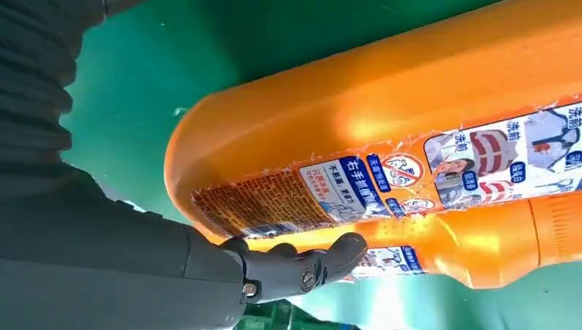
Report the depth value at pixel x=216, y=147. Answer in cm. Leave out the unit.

13.4

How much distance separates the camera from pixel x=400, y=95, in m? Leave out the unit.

0.106

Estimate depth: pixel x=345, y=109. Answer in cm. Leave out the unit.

11.3

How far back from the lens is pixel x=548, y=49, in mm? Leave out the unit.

91

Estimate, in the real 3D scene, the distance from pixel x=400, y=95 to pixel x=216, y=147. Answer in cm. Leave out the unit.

7.5

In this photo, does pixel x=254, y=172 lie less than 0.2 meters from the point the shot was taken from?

yes

